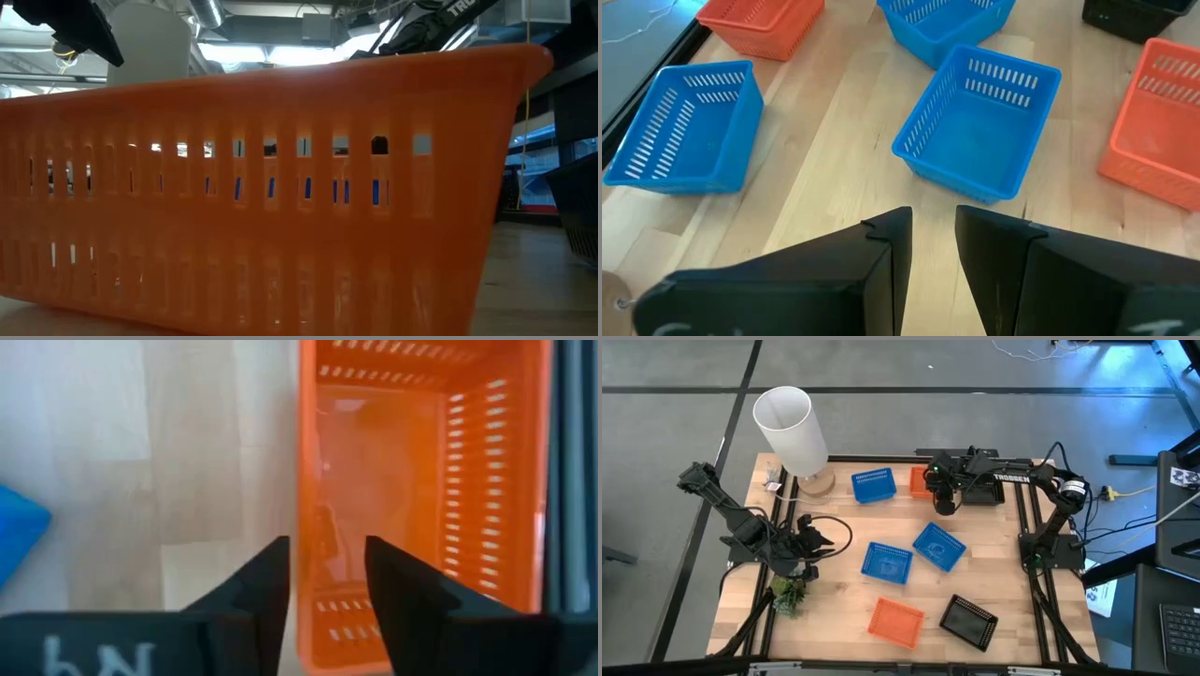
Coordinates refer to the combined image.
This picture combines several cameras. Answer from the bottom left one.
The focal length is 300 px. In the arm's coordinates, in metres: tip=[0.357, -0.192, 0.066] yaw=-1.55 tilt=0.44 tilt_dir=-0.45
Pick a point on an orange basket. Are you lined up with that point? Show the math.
Orange basket: pixel (421, 480)
Going straight down, the gripper lands at: (291, 543)
Gap right in the picture ≈ 0.076 m
Gap up in the picture ≈ 0.037 m
Picture right, in the arm's axes = (cos(yaw), sin(yaw)) = (cos(-1.55), sin(-1.55)) = (0.021, -1.000)
Picture up, in the arm's axes = (-sin(yaw), cos(yaw)) = (1.000, 0.021)
Move = gap right × picture right + gap up × picture up = 0.076 × (0.021, -1.000) + 0.037 × (1.000, 0.021) = (0.039, -0.075) m
New position = tip + move = (0.357, -0.192) + (0.039, -0.075) = (0.396, -0.267) m
Distance to move = √(0.039² + (-0.075)²) = 0.085 m
Lined up (within 0.02 m)? 0.085 ≥ 0.02, so no
